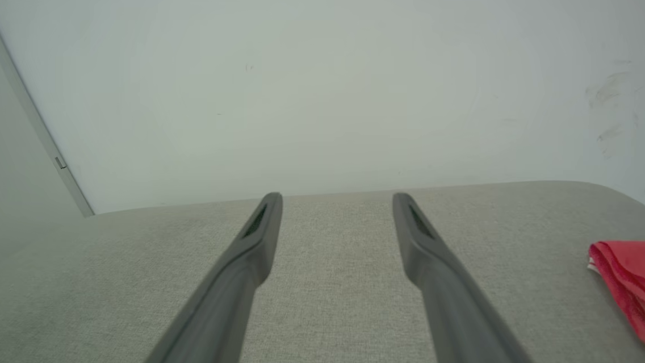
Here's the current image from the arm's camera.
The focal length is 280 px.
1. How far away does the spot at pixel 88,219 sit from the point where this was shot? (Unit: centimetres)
I'd say 63.8 centimeters.
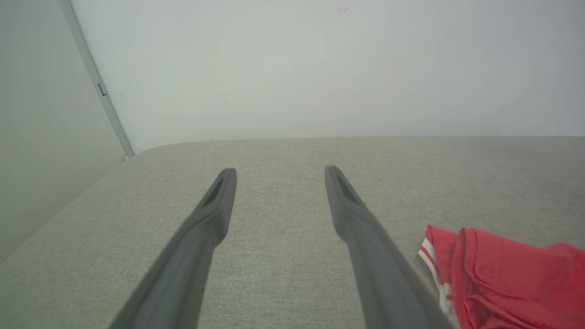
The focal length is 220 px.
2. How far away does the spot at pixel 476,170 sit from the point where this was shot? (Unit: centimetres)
I'd say 33.6 centimeters.
